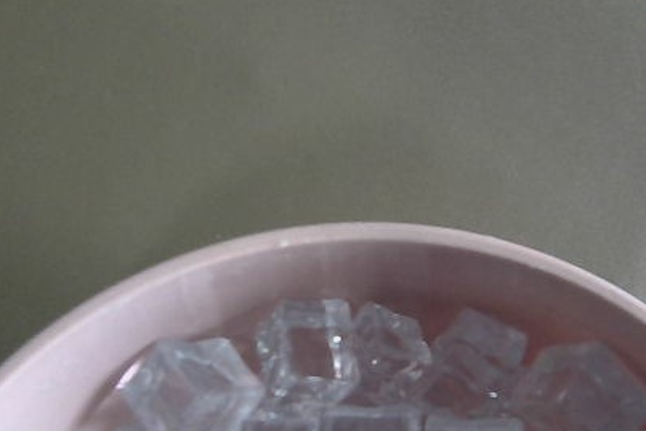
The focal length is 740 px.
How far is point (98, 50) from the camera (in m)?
0.238
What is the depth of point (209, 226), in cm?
23.9
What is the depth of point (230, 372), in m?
0.184
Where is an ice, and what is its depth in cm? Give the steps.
Pixel: (303, 343)
Endpoints: (307, 300), (307, 399)
Apparent size = 399 - 300 = 99 px
Actual size ≈ 2.5 cm
Depth = focal length · actual size / apparent size = 740 · 2.5 / 99 = 18.7 cm
